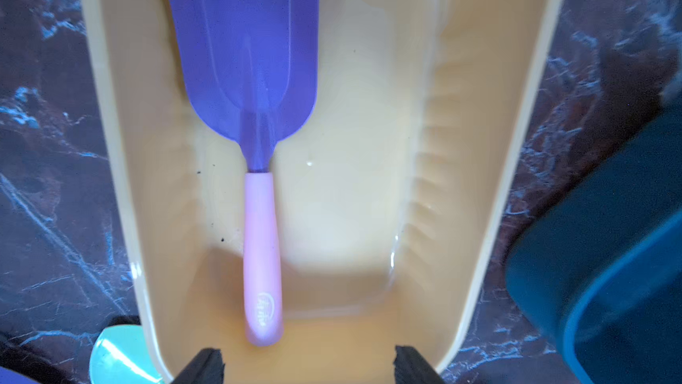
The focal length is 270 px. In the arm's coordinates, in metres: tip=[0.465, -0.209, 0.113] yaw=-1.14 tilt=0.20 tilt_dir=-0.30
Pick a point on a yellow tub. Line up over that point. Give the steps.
Yellow tub: at (476, 179)
Going straight down, the gripper lands at: (287, 242)
Error right in the picture ≈ 0.092 m
Error up in the picture ≈ 0.049 m
Picture right, in the arm's axes = (cos(yaw), sin(yaw)) = (cos(-1.14), sin(-1.14)) = (0.418, -0.909)
Picture up, in the arm's axes = (-sin(yaw), cos(yaw)) = (0.909, 0.418)
Move = error right · picture right + error up · picture up = 0.092 · (0.418, -0.909) + 0.049 · (0.909, 0.418) = (0.083, -0.063) m
Target = tip + move = (0.465, -0.209) + (0.083, -0.063) = (0.548, -0.272) m
Length of the move = √(0.083² + (-0.063)²) = 0.104 m
Lined up already (within 0.02 m)? 0.104 ≥ 0.02, so no
